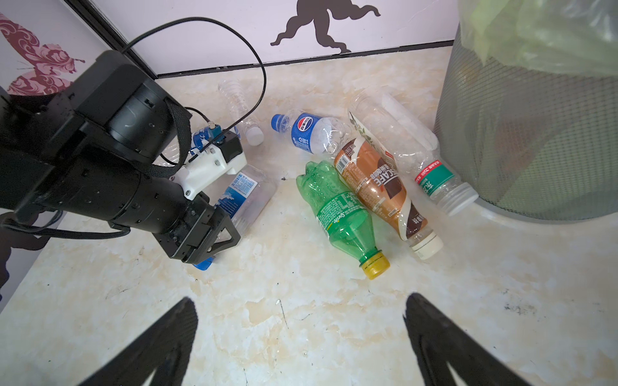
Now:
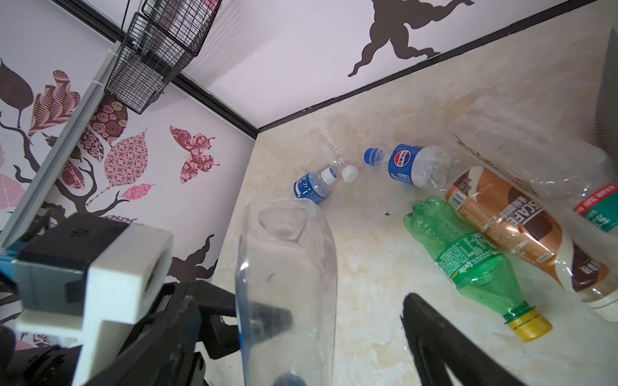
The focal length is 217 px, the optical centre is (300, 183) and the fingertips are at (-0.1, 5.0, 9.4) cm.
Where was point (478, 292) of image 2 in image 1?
[345, 241]
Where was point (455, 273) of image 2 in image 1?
[330, 224]
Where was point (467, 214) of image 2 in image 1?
[347, 177]
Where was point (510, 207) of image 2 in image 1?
[378, 171]
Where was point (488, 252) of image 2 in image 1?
[357, 206]
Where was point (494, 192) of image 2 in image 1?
[369, 158]
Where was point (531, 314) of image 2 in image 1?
[378, 255]
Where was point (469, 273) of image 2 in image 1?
[340, 223]
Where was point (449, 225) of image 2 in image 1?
[333, 183]
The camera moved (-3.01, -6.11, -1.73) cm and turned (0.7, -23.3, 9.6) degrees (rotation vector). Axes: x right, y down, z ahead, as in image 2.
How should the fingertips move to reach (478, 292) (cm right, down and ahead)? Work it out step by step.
In image 1: (345, 241)
Lens distortion: small
Corrected for the turn = (345, 241) rotated by (-0.7, 23.3, -9.6) degrees = (464, 238)
Disparity in y = 238 - 292 = -54 px
Pixels from centre = 238 - 183 = 55 px
Depth = (focal length * move down - pixels from centre * move ahead) / disparity = (217 * (-6.11) - 55 * (-1.73)) / (-54) = (-1325.87 - (-95.15)) / (-54) = -1230.72 / (-54) = 22.8 cm
Right of the camera: about 18.8 cm
Down from the camera: about 10.8 cm
From the fingertips = (right, down, depth) - fingertips = (18.8, 10.8, 22.8) - (-0.1, 5.0, 9.4) = (18.9, 5.8, 13.4) cm
Between the fingers? no
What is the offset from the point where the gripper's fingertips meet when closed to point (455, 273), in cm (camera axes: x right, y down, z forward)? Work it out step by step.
In image 1: (330, 224)
Lens distortion: small
Corrected for the turn = (330, 224) rotated by (-0.7, 23.3, -9.6) degrees = (439, 219)
Disparity in y = 219 - 273 = -54 px
Pixels from centre = 219 - 183 = 36 px
Depth = (focal length * move down - pixels from centre * move ahead) / disparity = (217 * (-6.11) - 36 * (-1.73)) / (-54) = (-1325.87 - (-62.28)) / (-54) = -1263.59 / (-54) = 23.4 cm
Right of the camera: about 16.8 cm
Down from the camera: about 9.2 cm
From the fingertips = (right, down, depth) - fingertips = (16.8, 9.2, 23.4) - (-0.1, 5.0, 9.4) = (16.9, 4.2, 14.0) cm
Between the fingers? no
